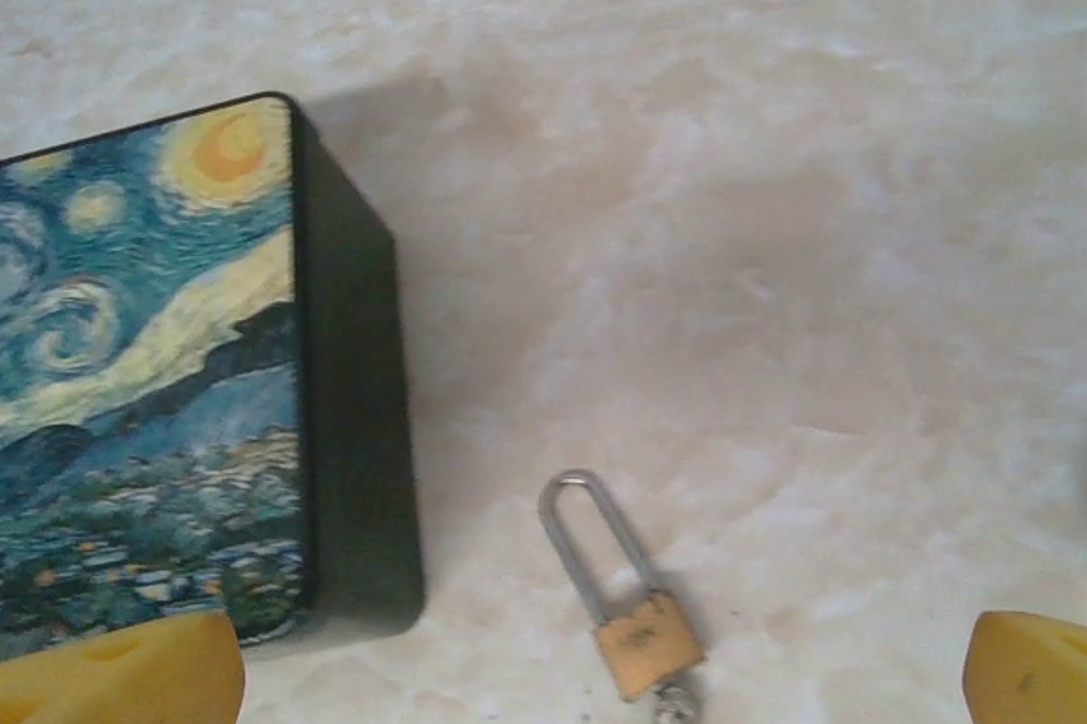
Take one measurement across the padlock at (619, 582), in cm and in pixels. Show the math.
True span: about 8.1 cm
Endpoints: (568, 472), (667, 684)
Apparent span = sqrt((667 - 568)^2 + (684 - 472)^2) = 234 px
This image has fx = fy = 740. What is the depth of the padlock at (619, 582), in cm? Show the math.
Depth = focal length * true span / apparent span = 740 * 8.1 / 234 = 25.6 cm
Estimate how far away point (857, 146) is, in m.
0.30
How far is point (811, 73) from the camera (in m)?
0.32
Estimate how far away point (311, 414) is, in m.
0.21
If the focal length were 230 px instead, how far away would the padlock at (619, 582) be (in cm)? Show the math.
Depth = focal length * true span / apparent span = 230 * 8.1 / 234 = 8.0 cm
